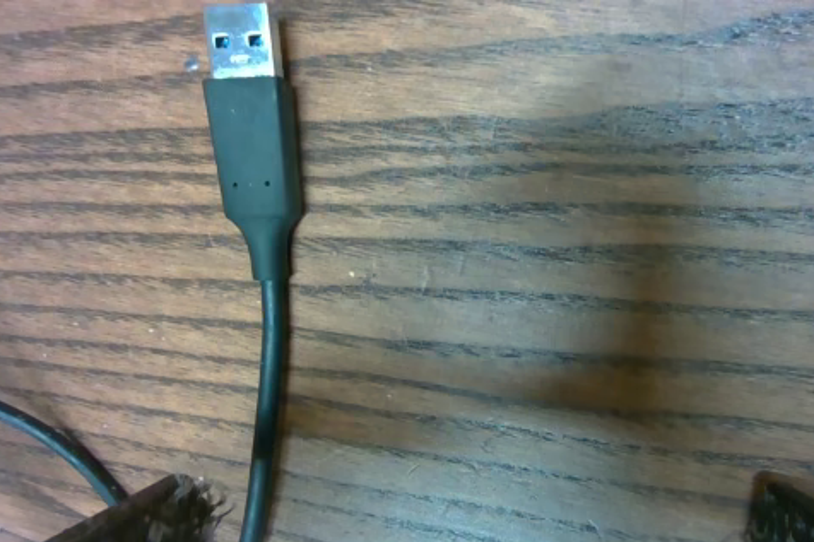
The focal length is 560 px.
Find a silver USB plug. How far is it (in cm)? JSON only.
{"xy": [257, 48], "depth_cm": 9.7}
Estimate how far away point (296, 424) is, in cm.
11.4
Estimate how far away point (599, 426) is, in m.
0.101
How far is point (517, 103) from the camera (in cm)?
9.7
